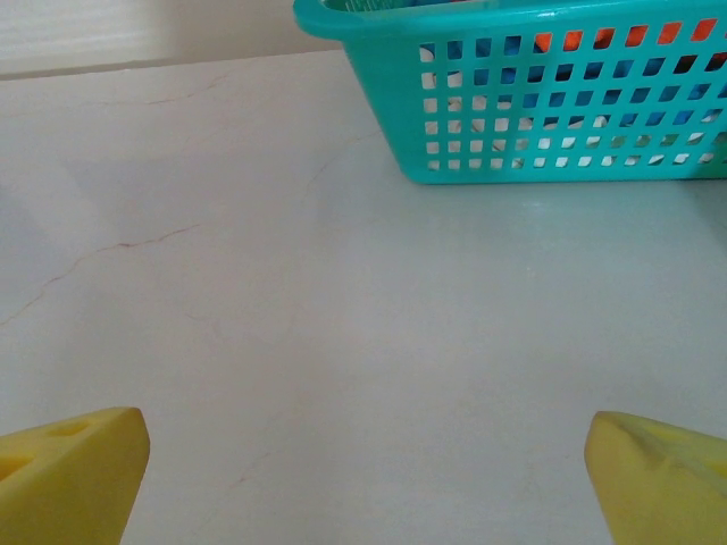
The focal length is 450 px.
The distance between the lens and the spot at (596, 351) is eighteen centimetres.
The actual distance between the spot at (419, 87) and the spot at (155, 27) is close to thirty-six centimetres.
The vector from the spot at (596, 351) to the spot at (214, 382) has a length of sixteen centimetres.
